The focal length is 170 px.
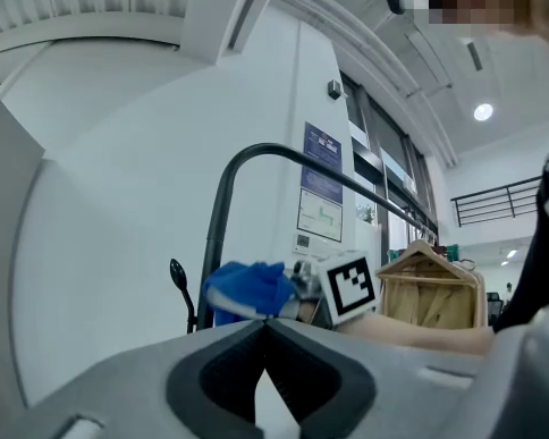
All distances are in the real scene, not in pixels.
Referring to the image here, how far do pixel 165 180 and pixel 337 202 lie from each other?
0.838m

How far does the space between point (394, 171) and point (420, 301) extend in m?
1.998

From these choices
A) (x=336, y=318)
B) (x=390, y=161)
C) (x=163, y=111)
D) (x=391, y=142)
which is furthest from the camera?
(x=391, y=142)

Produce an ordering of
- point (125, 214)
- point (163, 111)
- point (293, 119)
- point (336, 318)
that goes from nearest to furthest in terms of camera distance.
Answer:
point (336, 318) < point (125, 214) < point (163, 111) < point (293, 119)

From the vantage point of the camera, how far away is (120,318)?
1.309ft

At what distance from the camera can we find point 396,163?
256.6cm

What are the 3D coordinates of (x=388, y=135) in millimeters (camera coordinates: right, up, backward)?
(2096, 1591, -2752)

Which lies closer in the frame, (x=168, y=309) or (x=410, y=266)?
(x=168, y=309)

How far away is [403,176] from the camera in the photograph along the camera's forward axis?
2167 mm

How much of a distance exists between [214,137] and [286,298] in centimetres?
75.5

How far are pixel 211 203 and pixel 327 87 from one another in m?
1.359

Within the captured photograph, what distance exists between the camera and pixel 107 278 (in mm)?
411

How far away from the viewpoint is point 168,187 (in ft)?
1.899

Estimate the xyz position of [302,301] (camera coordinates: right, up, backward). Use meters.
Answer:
(0.031, -0.087, -0.169)

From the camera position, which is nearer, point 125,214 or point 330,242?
point 125,214

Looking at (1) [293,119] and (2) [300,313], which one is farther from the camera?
(1) [293,119]

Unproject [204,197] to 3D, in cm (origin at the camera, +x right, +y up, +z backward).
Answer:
(-27.0, 8.8, -63.7)

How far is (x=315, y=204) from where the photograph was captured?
84.7 cm

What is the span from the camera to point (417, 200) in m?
2.320

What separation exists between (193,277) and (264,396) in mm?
605

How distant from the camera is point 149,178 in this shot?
1.804 feet

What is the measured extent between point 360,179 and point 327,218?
1238 mm

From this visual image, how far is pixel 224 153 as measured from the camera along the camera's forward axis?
2.338 feet
